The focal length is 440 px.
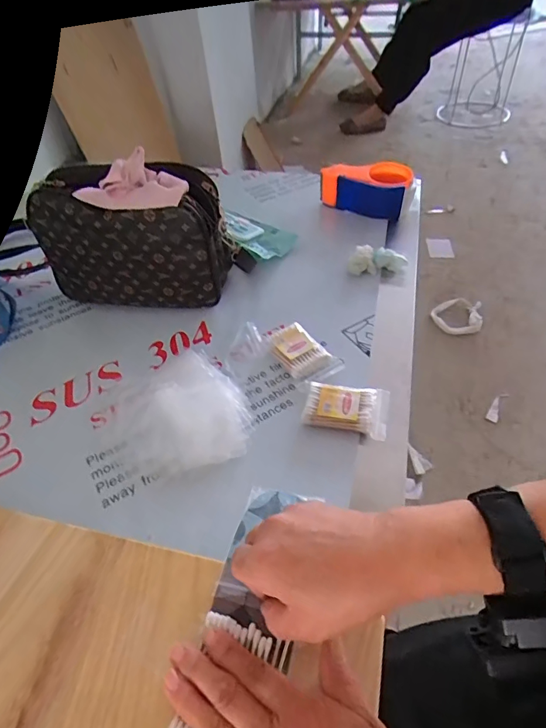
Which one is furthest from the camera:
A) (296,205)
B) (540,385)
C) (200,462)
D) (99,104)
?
(540,385)

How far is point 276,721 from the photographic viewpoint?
250 mm

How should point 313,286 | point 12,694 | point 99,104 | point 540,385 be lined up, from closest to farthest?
point 12,694 → point 313,286 → point 99,104 → point 540,385

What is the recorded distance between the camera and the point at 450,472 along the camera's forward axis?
959 millimetres

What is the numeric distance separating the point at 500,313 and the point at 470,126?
5.531ft

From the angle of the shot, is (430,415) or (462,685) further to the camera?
(430,415)

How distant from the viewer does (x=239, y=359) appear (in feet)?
1.83

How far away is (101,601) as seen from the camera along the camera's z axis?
33.0 centimetres

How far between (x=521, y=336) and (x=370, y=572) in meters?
1.19

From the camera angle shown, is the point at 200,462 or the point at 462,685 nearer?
the point at 462,685

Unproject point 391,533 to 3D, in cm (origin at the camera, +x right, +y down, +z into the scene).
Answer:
(7.0, 10.0, 25.9)

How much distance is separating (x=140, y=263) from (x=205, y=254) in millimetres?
85

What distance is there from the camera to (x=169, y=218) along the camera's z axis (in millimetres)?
514

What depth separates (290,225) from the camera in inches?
33.85

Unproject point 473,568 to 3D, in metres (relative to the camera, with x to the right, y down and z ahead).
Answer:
(0.111, 0.113, 0.244)

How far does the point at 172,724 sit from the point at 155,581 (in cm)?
9.1

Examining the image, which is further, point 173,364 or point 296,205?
point 296,205

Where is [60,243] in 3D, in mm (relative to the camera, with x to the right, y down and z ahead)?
(-278, -157, 573)

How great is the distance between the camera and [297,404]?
51.0 centimetres

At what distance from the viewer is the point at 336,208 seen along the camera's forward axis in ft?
2.63

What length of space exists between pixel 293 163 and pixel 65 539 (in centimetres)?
198.3

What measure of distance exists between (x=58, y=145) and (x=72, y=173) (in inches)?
19.06

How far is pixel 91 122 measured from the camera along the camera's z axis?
95.6cm
